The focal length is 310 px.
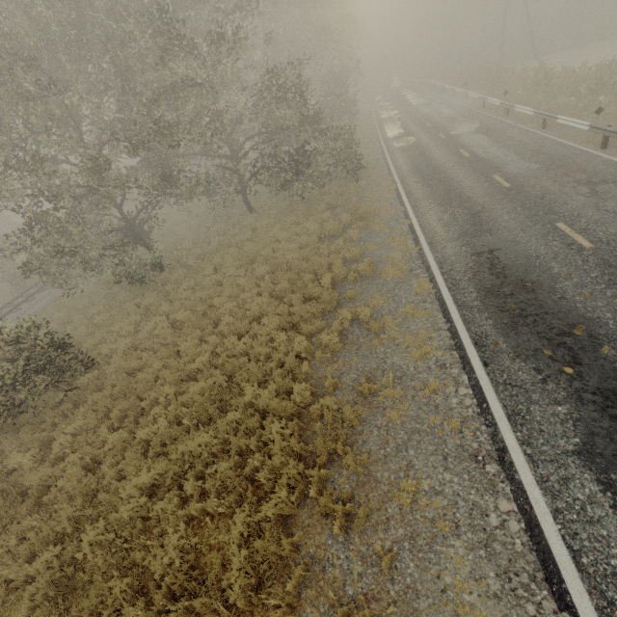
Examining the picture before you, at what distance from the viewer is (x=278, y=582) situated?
4.75m

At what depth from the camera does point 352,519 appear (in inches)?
197

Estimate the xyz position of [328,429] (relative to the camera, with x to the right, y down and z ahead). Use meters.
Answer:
(0.41, 2.51, 6.41)

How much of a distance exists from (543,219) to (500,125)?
1303 cm

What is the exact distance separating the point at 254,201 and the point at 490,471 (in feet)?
67.0

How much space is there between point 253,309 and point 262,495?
5.95 m

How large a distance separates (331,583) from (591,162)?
15656 millimetres

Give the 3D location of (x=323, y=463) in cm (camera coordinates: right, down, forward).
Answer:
(28, 287, 572)

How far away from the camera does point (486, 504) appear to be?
182 inches

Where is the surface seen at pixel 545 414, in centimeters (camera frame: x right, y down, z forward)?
(397, 177, 517)

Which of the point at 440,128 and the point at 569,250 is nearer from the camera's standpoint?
the point at 569,250

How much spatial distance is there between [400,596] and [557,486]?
2680mm

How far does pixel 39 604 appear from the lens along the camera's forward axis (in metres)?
5.51

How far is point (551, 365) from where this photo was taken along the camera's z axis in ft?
18.9

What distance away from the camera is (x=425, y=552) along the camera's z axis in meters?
4.40

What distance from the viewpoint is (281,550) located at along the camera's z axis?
4738 millimetres

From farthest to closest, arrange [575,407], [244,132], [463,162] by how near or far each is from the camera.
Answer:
[244,132]
[463,162]
[575,407]

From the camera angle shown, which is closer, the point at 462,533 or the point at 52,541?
the point at 462,533

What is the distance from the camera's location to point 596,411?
495 cm

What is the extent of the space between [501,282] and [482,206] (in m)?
4.70

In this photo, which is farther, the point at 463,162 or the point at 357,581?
the point at 463,162

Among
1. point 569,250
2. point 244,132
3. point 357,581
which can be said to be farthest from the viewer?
point 244,132

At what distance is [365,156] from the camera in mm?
23438
